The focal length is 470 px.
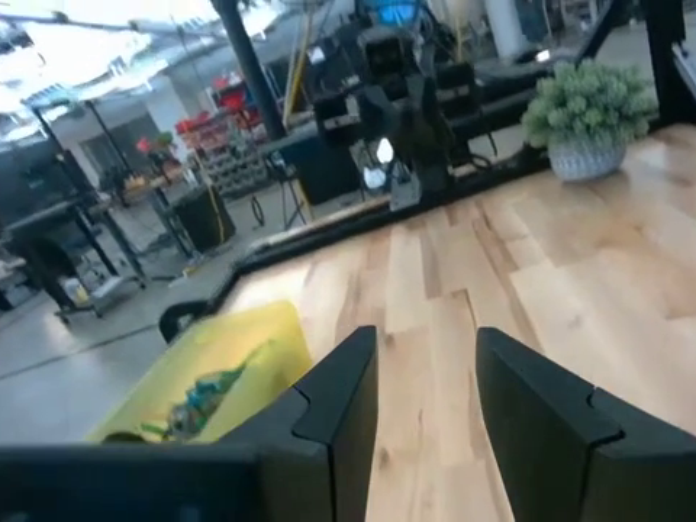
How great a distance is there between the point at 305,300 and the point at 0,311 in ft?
14.714

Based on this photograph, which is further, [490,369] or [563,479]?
[490,369]

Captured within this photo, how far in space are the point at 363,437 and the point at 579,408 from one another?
0.115 feet

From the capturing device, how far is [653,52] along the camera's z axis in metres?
0.566

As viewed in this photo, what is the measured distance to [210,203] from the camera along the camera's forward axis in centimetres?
359.2

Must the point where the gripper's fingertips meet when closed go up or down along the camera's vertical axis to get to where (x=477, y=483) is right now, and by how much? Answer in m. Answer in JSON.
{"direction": "down", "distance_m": 0.091}

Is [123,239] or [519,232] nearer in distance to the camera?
[519,232]

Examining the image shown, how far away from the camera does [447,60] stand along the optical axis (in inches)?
20.66

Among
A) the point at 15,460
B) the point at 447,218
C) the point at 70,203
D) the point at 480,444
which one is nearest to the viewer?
the point at 15,460

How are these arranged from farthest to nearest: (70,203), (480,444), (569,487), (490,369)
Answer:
(70,203) → (480,444) → (490,369) → (569,487)

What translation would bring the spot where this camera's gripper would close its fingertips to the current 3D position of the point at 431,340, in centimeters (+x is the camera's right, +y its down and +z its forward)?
(4.1, 3.7, 22.5)

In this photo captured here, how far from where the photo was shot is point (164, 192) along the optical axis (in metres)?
3.753

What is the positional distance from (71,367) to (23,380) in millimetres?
360

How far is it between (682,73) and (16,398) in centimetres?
322.1

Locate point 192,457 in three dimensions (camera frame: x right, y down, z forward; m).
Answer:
(-0.012, 0.015, 0.036)

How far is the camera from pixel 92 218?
358.0 centimetres

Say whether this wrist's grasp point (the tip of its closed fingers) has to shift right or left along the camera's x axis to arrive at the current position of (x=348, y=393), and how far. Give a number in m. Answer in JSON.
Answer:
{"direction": "left", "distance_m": 0.019}

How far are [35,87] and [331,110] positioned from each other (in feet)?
13.445

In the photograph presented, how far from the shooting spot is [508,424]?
8.2 cm

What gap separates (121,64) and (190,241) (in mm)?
1474

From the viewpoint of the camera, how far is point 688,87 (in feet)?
1.659

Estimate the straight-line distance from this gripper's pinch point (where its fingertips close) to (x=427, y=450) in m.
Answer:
0.174

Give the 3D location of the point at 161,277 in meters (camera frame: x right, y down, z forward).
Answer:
(-1.317, 0.121, 3.449)

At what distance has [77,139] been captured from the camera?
12.037ft

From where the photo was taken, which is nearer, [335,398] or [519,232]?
[335,398]

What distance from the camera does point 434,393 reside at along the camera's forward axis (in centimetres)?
29.1

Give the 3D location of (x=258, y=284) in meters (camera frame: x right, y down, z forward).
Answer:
(-0.099, 0.027, 0.541)
